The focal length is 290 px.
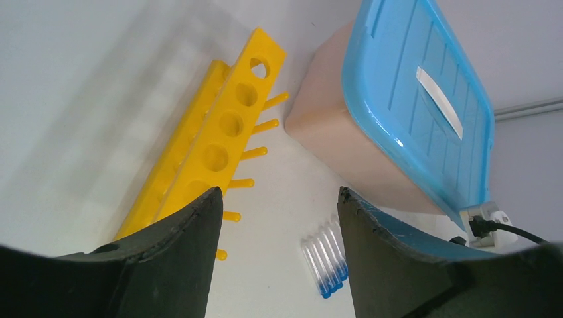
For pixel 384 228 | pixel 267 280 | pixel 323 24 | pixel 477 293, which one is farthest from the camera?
pixel 323 24

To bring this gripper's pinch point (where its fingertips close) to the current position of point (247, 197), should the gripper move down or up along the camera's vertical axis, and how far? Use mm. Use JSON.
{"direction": "down", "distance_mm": 28}

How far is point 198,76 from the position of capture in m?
0.320

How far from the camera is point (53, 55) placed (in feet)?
0.785

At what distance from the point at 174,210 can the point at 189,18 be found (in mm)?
233

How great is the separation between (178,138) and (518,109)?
0.943 m

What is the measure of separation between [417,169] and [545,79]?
2.228 feet

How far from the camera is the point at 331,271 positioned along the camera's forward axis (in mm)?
413

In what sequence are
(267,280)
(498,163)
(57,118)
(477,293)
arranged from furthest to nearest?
(498,163) → (267,280) → (57,118) → (477,293)

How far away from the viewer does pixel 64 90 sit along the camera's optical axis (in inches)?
9.52

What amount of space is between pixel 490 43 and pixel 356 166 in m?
0.526

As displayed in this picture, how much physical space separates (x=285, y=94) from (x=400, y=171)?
162 millimetres

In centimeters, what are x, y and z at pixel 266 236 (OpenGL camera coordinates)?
(-2.0, -9.5, -35.2)

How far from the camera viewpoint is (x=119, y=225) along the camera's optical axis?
0.256 metres

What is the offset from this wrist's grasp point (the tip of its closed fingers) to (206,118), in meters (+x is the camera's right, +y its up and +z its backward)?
(-0.059, 0.050, -0.077)

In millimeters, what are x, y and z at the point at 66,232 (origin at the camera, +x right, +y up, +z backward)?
(-178, -60, -232)

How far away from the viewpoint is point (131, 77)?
27.6cm

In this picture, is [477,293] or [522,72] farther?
[522,72]

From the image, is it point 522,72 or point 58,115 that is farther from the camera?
point 522,72

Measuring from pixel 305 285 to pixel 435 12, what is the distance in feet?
1.298

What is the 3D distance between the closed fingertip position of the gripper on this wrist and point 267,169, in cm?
21.6

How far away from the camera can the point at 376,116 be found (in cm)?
25.8

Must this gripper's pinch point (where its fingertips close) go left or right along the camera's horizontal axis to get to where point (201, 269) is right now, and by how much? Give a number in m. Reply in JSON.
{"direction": "left", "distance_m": 0.030}

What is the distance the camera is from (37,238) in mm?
221

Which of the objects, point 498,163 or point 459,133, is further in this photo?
point 498,163

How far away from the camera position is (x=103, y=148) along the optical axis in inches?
10.04

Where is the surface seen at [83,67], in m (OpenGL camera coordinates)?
(-0.178, 0.083, -0.252)
